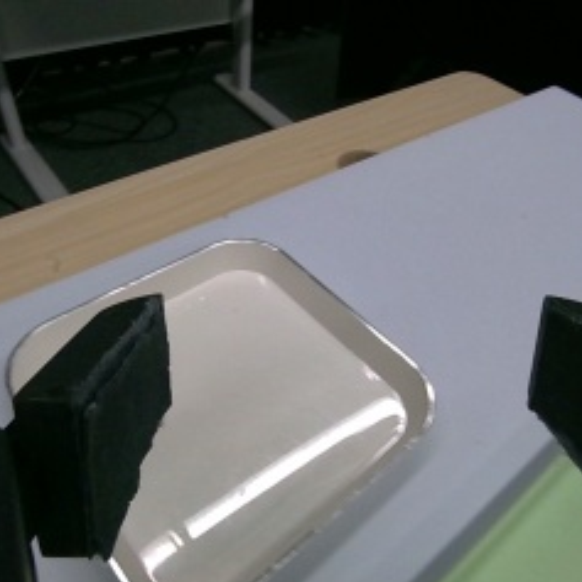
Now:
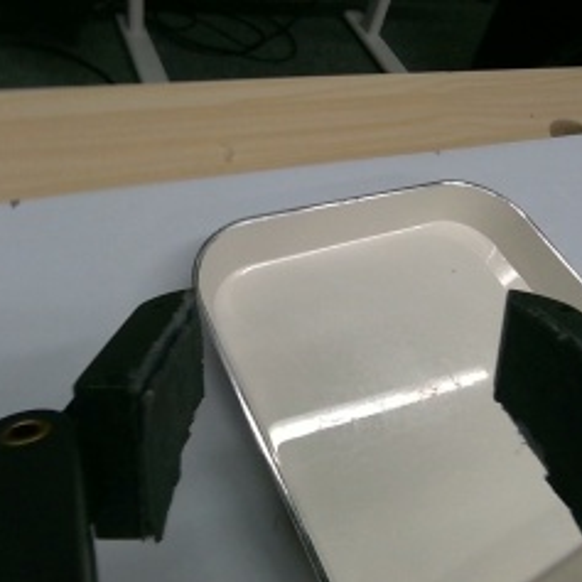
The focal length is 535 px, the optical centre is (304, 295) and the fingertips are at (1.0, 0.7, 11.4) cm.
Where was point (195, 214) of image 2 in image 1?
[15, 329]
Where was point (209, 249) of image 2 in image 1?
[17, 357]
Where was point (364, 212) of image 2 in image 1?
[149, 287]
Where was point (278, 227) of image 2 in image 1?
[74, 321]
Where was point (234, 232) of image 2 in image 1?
[37, 336]
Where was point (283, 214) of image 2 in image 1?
[78, 309]
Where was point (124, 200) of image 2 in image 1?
out of view
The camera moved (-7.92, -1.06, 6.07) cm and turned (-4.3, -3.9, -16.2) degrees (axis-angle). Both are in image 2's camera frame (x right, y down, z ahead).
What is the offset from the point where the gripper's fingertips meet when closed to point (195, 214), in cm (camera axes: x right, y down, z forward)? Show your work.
In image 1: (15, 329)
Lens distortion: small
Corrected for the turn = (15, 329) rotated by (4.3, 3.9, 16.2) degrees = (67, 214)
Parallax in x = 67 - 195 = -128 px
Pixels from centre = 67 - 304 = -237 px
Depth = (focal length · move right - pixels from centre · move ahead) / parallax = (535 · (-7.92) - (-237) · 6.07) / (-128) = (-4237.2 - (-1438.59)) / (-128) = -2798.61 / (-128) = 21.9 cm
Right of the camera = (x - centre x) · depth / focal length = (195 - 304) · 21.9 / 535 = -4.5 cm
Down from the camera = (y - centre y) · depth / focal length = (214 - 295) · 21.9 / 535 = -3.3 cm
From the fingertips = (right, down, depth) - fingertips = (-4.5, -3.3, 21.9) - (1.0, 0.7, 11.4) = (-5.5, -4.0, 10.5) cm
Would the fingertips close on that exact spot? no
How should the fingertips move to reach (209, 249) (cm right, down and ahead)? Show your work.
In image 1: (17, 357)
Lens distortion: small
Corrected for the turn = (17, 357) rotated by (4.3, 3.9, 16.2) degrees = (62, 241)
Parallax in x = 62 - 209 = -147 px
Pixels from centre = 62 - 304 = -242 px
Depth = (focal length · move right - pixels from centre · move ahead) / parallax = (535 · (-7.92) - (-242) · 6.07) / (-147) = (-4237.2 - (-1468.94)) / (-147) = -2768.26 / (-147) = 18.8 cm
Right of the camera = (x - centre x) · depth / focal length = (209 - 304) · 18.8 / 535 = -3.3 cm
Down from the camera = (y - centre y) · depth / focal length = (249 - 295) · 18.8 / 535 = -1.6 cm
From the fingertips = (right, down, depth) - fingertips = (-3.3, -1.6, 18.8) - (1.0, 0.7, 11.4) = (-4.3, -2.3, 7.4) cm
Would the fingertips close on that exact spot? no
